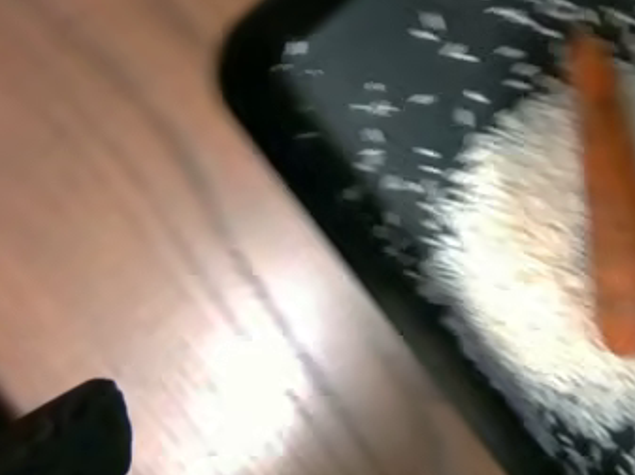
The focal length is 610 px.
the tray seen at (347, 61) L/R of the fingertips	left
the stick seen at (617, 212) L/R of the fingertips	right
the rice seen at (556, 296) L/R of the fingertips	right
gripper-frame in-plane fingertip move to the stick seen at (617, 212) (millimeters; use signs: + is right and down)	(81, 37)
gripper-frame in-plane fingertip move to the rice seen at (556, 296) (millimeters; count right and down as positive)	(63, 80)
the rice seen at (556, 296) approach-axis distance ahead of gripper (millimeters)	142
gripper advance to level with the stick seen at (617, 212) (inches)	5
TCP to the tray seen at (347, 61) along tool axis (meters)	0.19
